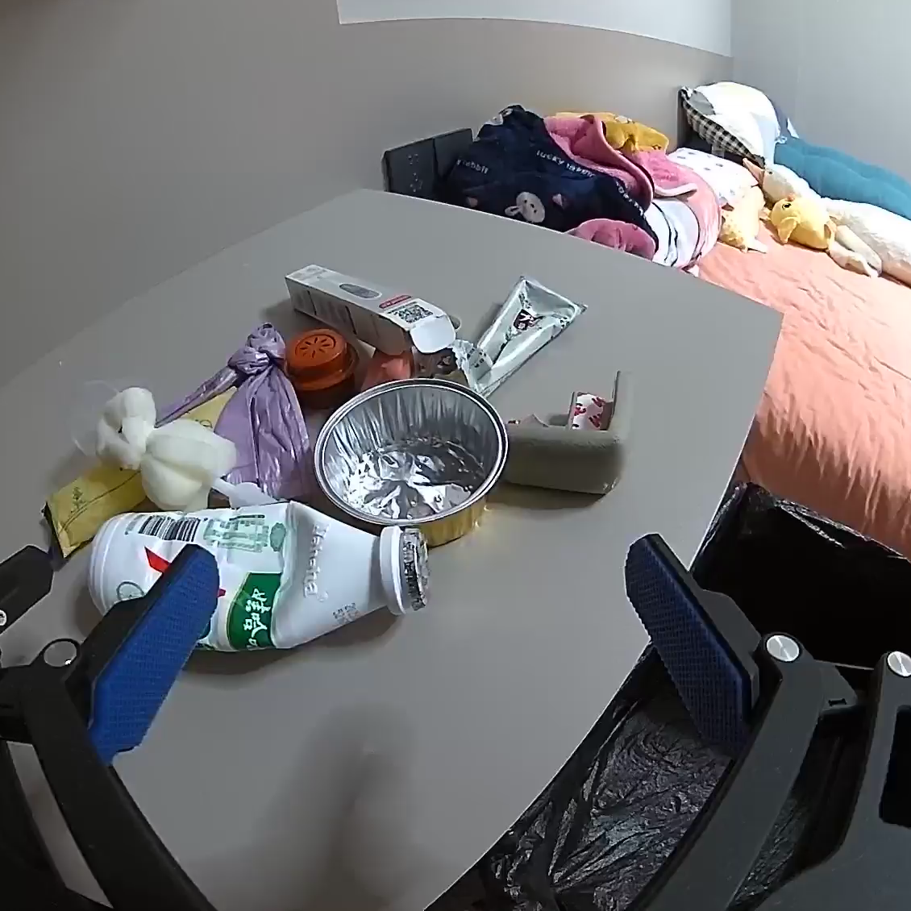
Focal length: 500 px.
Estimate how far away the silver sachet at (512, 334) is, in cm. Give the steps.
Actual size ≈ 3.4 cm
Edge pixels: (493, 318), (535, 354)
Size in pixels = √((535 − 493)² + (354 − 318)²) = 55 px
Depth = focal length × actual size ÷ size in pixels = 500 × 3.4 ÷ 55 = 30.9 cm
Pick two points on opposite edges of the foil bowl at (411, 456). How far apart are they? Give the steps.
Actual size ≈ 8.4 cm
Edge pixels: (318, 484), (501, 421)
Size in pixels = √((501 − 318)² + (484 − 421)²) = 194 px
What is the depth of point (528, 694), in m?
0.157
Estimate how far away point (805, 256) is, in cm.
98.0
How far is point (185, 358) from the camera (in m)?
0.339
